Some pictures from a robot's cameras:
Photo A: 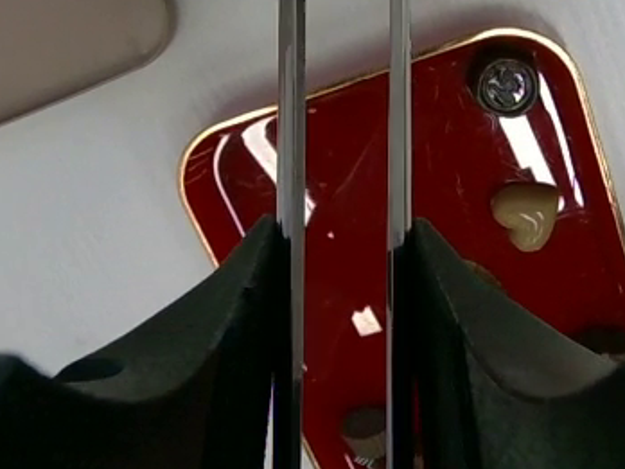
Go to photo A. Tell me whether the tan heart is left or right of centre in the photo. right
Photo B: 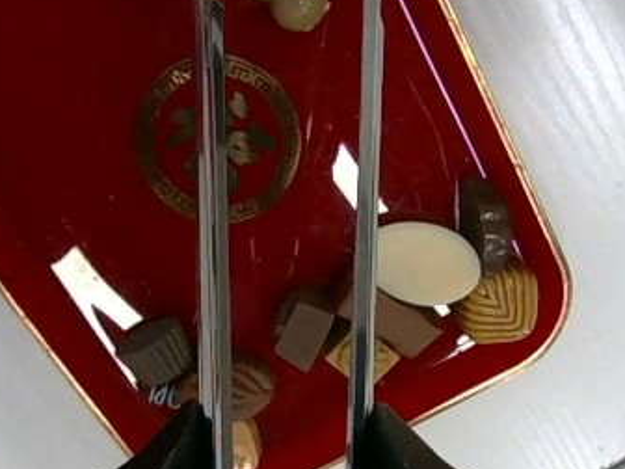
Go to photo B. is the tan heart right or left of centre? right
